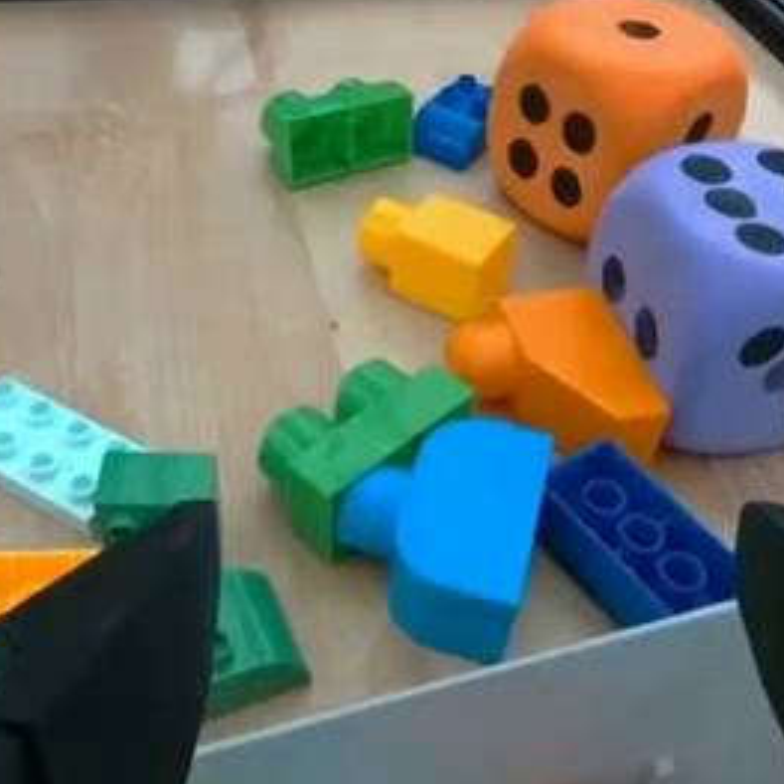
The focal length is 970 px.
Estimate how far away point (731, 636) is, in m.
0.195
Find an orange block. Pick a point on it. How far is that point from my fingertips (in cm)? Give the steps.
Where the fingertips would meet: at (485, 541), depth ≈ 10.9 cm
Orange block: at (549, 362), depth ≈ 31.5 cm
Forward = object depth − fingertip depth = 31.5 − 10.9 = 20.6 cm
Right of the fingertips ≈ 4.1 cm
Down from the fingertips ≈ -2.4 cm
Straight-line distance = √(forward² + right² + down²) = √(20.6² + 4.1² + (-2.4)²) = 21.1 cm
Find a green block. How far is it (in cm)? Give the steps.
Pixel: (338, 132)
Edge pixels: (269, 145), (412, 114)
Size in pixels = √((412 − 269)² + (145 − 114)²) = 146 px
Actual size ≈ 6.7 cm
Distance = focal length × actual size / size in pixels = 970 × 6.7 / 146 = 44.5 cm
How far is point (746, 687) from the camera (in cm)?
20.5
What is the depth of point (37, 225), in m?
0.397
